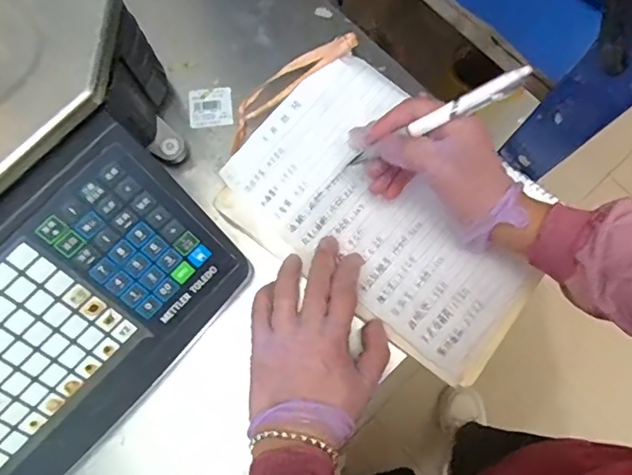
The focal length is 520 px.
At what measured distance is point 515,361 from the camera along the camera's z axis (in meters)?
1.15

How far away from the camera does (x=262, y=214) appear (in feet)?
1.41

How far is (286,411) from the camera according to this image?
1.255 ft

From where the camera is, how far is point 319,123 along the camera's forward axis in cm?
45.0

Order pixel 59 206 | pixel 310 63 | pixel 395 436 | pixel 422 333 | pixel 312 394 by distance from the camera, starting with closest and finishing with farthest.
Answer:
pixel 59 206
pixel 312 394
pixel 422 333
pixel 310 63
pixel 395 436

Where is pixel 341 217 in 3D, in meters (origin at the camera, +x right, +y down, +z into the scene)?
(0.022, -0.017, 0.449)

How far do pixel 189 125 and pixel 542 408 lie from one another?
100.9cm

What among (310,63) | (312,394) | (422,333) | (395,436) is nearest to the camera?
(312,394)

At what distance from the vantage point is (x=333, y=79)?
17.80 inches

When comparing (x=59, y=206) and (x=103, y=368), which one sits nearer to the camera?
(x=59, y=206)

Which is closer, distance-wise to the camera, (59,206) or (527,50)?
(59,206)

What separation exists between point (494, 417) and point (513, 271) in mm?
839

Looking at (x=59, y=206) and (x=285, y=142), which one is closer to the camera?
(x=59, y=206)

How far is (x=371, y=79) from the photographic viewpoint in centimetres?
46.0

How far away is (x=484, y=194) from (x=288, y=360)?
0.618 feet

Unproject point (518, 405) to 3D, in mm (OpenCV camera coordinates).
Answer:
(444, 368, 1144)

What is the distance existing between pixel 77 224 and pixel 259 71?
234 millimetres

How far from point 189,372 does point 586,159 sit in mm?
1704

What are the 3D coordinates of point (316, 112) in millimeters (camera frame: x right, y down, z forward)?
(0, -108, 450)

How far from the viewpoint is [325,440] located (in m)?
0.38

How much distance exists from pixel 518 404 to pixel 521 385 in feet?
0.14

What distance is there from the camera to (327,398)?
378mm

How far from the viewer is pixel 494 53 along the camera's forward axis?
0.51 m
